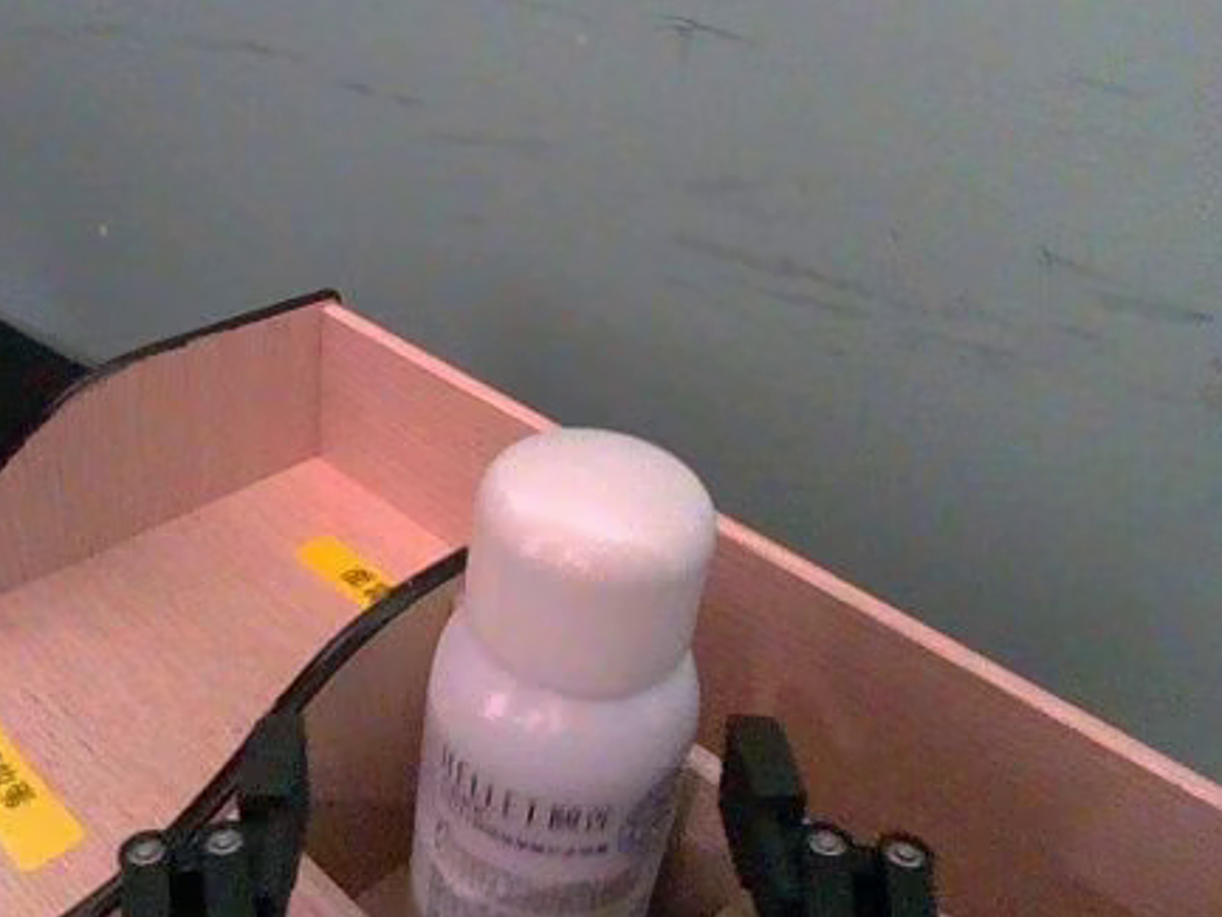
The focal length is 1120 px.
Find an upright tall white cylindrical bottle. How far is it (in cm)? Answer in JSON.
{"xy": [560, 698], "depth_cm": 16.2}
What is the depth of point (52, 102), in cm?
49.9
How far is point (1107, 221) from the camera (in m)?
0.261
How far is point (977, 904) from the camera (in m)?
0.230
